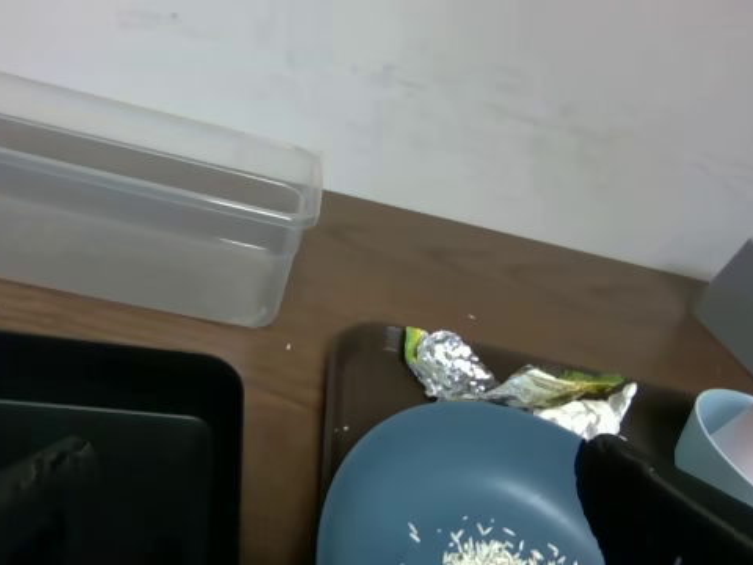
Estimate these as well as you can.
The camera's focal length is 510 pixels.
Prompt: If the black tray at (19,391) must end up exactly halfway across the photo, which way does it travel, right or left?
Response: Right

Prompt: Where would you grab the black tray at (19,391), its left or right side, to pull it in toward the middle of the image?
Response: Right

